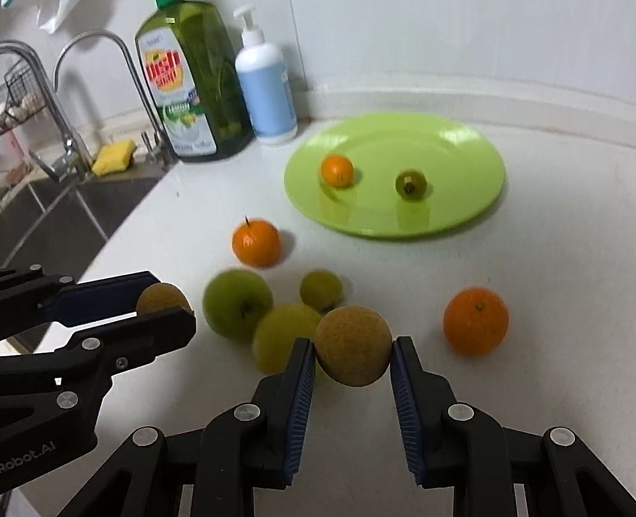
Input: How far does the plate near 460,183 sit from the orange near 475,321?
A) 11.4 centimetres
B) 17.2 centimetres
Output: B)
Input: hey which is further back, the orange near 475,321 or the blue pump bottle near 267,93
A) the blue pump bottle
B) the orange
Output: A)
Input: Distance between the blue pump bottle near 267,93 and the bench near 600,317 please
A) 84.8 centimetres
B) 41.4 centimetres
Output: B)
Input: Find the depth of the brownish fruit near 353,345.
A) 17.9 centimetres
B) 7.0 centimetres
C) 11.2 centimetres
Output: C)
